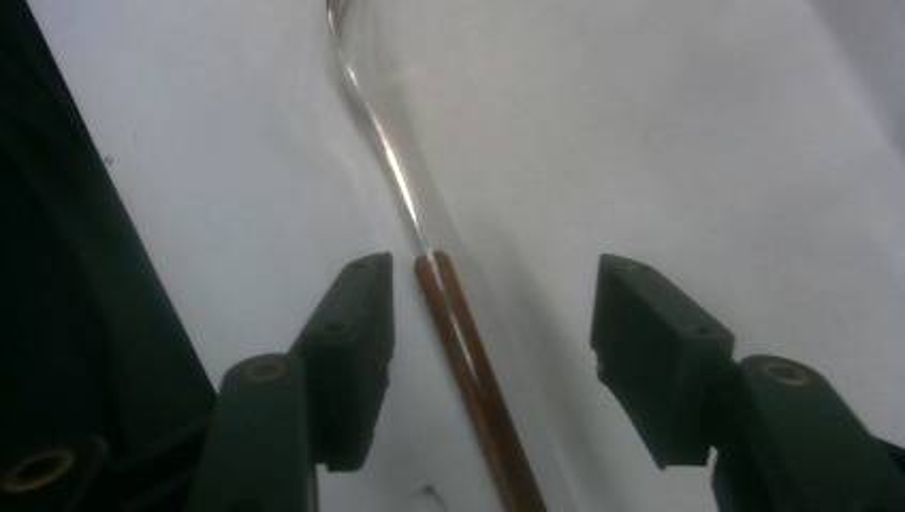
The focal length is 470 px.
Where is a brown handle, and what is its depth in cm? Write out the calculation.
Location: (498, 438)
Endpoints: (462, 391), (494, 379)
Apparent span = sqrt((494 - 462)^2 + (391 - 379)^2) = 34 px
Physical span ≈ 1.0 cm
Distance from the camera = focal length * physical span / apparent span = 470 * 1.0 / 34 = 13.8 cm
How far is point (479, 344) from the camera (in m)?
0.141
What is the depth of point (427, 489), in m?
0.140
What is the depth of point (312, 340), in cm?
7.2
